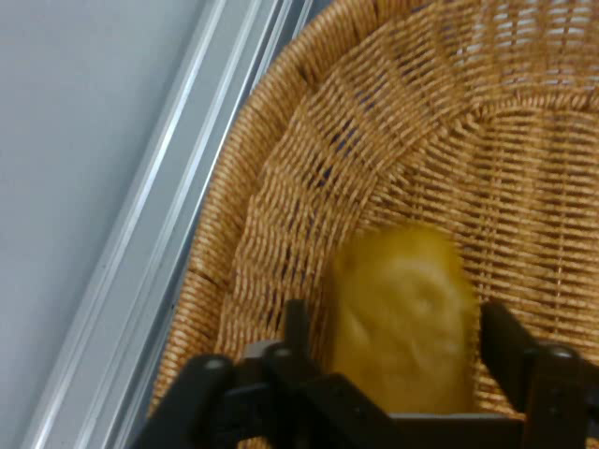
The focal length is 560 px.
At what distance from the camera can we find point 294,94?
0.835 feet

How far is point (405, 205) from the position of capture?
26.4cm

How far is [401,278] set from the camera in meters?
0.19

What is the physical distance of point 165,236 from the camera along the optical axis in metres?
0.30

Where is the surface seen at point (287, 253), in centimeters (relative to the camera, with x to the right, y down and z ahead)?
(-0.6, 1.3, 25.4)

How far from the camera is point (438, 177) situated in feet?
0.87

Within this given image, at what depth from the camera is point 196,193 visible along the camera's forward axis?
0.30 metres

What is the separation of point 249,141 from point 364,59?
0.225ft

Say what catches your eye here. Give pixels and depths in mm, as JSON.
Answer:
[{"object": "yellow pepper", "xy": [407, 313], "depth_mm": 185}]

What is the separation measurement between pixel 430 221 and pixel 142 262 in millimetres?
150

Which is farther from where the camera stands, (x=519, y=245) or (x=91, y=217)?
(x=91, y=217)

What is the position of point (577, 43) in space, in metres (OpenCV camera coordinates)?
(0.124, -0.081, 0.256)

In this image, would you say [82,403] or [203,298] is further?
[82,403]

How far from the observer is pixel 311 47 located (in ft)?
0.82

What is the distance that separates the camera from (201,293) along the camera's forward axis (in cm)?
23.3

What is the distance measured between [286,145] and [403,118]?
5.8 cm

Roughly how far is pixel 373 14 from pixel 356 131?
52 millimetres
